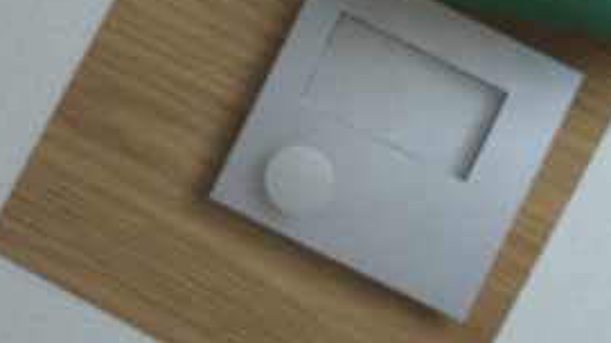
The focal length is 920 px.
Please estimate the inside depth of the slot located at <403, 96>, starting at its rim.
0.5 inches
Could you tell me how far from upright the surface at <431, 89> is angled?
90°
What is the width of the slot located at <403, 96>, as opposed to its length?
2.1 inches
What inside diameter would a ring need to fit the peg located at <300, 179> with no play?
1.5 inches
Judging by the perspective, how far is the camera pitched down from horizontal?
84°
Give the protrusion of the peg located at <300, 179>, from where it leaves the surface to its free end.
0.5 inches
